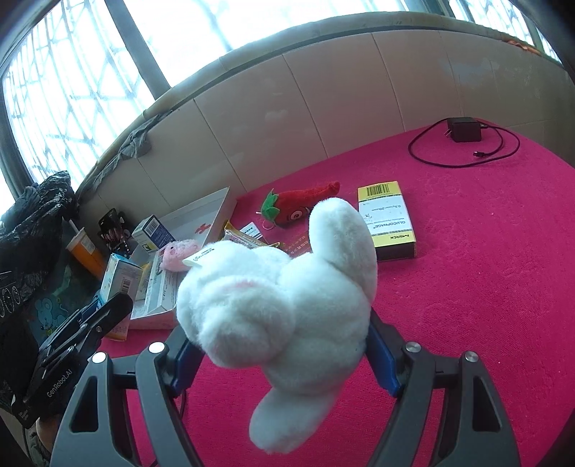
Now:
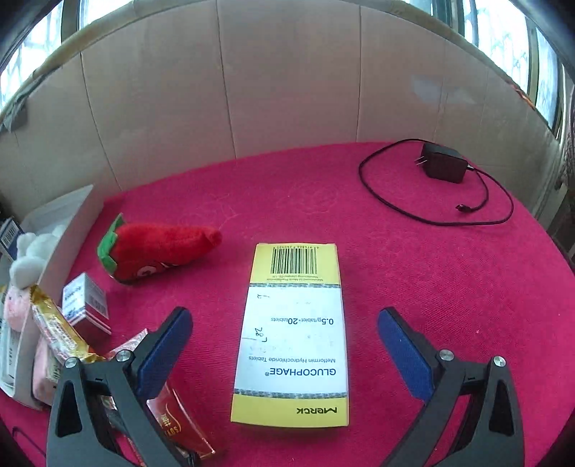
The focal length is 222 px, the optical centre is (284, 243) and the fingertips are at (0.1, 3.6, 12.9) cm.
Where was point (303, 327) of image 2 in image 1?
[387, 209]
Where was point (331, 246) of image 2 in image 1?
[395, 181]
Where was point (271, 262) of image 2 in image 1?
[367, 192]
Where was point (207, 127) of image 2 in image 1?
[304, 140]
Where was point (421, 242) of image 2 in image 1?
[450, 177]
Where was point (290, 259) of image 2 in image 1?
[376, 189]
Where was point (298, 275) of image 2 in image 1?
[381, 194]
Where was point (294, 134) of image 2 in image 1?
[361, 134]
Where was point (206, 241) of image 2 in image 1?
[331, 190]
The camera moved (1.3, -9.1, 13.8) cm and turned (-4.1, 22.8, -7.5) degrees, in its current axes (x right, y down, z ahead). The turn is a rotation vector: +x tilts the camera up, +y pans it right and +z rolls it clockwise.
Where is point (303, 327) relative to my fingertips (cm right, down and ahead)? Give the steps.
Same point in image 1: (387, 209)
Lens distortion: small
Corrected for the turn = (387, 209) rotated by (4.1, -22.8, 7.5) degrees = (297, 204)
Parallax in y = 204 - 327 = -123 px
Pixels from centre = 204 - 243 = -39 px
Depth = (focal length * move down - pixels from centre * move ahead) / parallax = (222 * (-9.1) - (-39) * 13.8) / (-123) = (-2020.2 - (-538.2)) / (-123) = -1482 / (-123) = 12.0 cm
Right of the camera: about 1.1 cm
Down from the camera: about 4.8 cm
Offset = (right, down, depth) - fingertips = (1.1, 4.8, 12.0) - (0.1, 3.6, 12.9) = (1.0, 1.2, -0.9) cm
Between the fingers? yes
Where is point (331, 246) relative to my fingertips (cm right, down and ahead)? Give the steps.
Same point in image 1: (395, 181)
Lens distortion: too large to triangulate
Depth by eye: about 15.3 cm
Right of the camera = (x - centre x) * depth / focal length = (331 - 284) * 15.3 / 222 = 3.2 cm
Down from the camera = (y - centre y) * depth / focal length = (246 - 243) * 15.3 / 222 = 0.2 cm
Offset = (right, down, depth) - fingertips = (3.2, 0.2, 15.3) - (0.1, 3.6, 12.9) = (3.1, -3.4, 2.4) cm
Between the fingers? no
